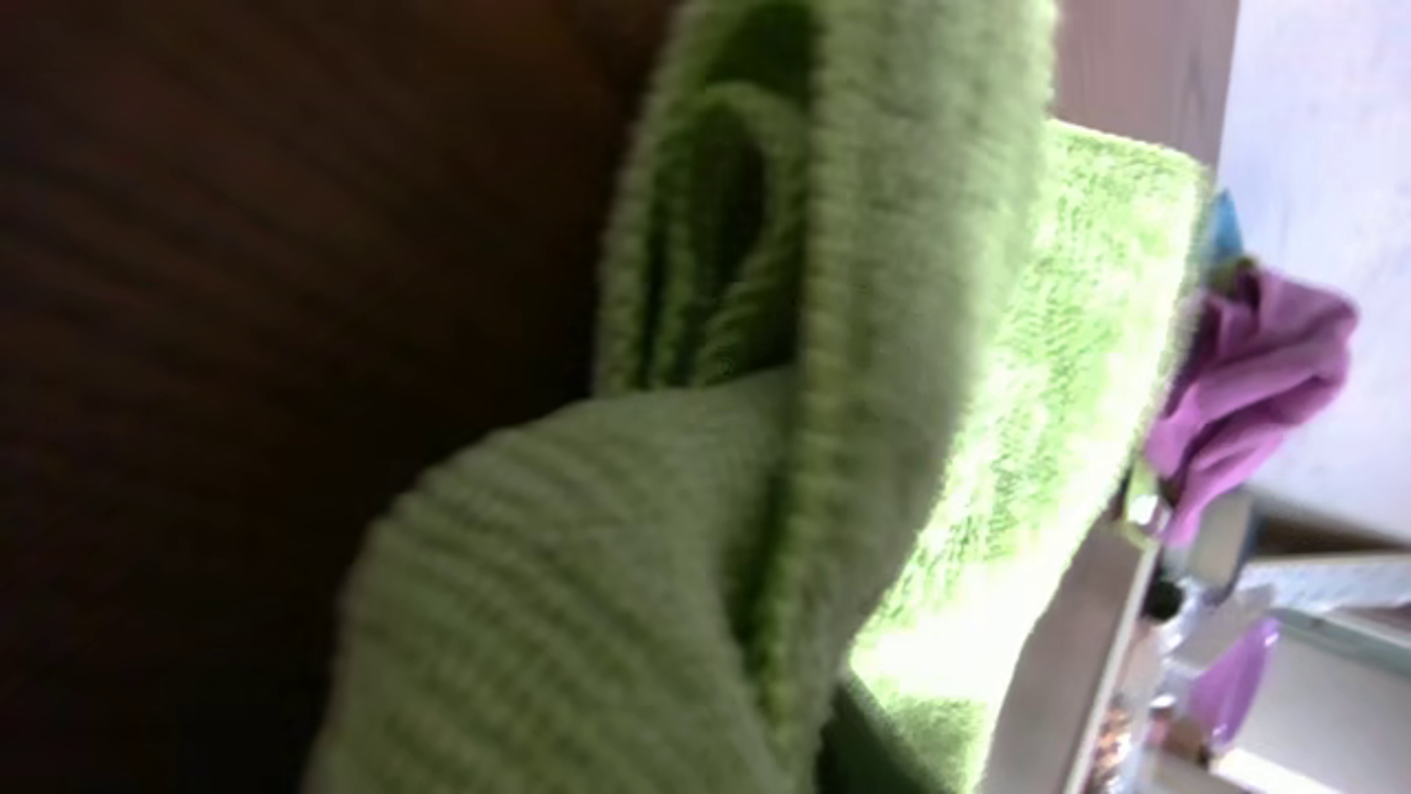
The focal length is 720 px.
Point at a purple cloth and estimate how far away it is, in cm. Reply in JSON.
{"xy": [1262, 378], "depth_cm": 45.4}
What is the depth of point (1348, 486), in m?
1.051
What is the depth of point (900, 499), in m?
0.070
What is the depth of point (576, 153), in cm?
7.0
